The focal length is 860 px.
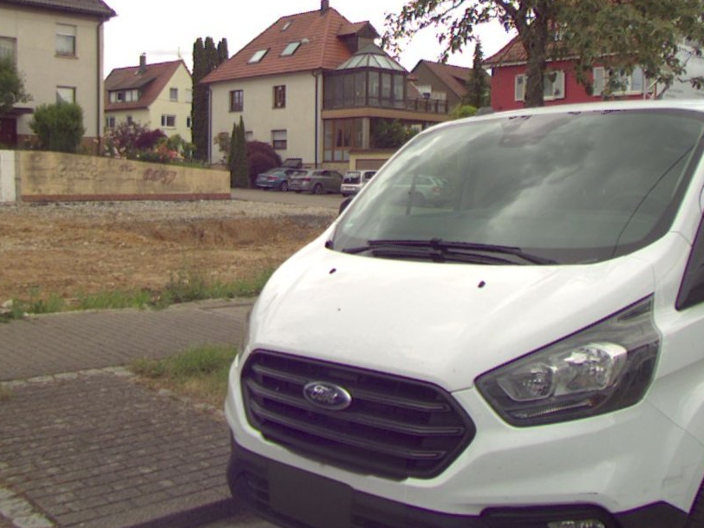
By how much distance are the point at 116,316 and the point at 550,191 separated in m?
4.71

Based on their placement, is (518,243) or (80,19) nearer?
(518,243)

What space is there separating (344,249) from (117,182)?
34.2 meters

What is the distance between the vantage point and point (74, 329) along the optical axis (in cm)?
739

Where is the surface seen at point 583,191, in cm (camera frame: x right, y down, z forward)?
(128, -40, 502)

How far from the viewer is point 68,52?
37.9 metres

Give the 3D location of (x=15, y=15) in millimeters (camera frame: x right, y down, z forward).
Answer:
(-14785, -10484, 35748)

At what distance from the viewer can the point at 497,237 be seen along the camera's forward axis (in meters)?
3.36

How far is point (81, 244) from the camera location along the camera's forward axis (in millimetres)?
16139

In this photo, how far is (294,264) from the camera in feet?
12.6

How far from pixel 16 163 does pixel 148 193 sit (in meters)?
6.41

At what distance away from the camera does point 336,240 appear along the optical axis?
4.08 metres

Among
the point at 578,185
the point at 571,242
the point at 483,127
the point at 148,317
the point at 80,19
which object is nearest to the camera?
the point at 571,242

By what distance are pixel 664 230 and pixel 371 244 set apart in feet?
3.86

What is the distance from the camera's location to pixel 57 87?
37981 mm

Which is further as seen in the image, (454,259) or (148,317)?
(148,317)

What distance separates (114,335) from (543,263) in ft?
16.5

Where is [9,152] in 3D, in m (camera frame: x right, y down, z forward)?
(-13.57, -4.25, 32.64)

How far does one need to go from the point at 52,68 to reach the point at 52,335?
33.4 m

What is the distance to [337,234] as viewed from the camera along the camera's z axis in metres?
4.16

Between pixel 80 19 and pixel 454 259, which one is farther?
pixel 80 19

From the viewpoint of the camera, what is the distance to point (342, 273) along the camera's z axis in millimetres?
3533

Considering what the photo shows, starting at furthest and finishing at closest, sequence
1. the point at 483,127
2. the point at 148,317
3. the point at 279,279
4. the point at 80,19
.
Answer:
the point at 80,19 → the point at 148,317 → the point at 483,127 → the point at 279,279
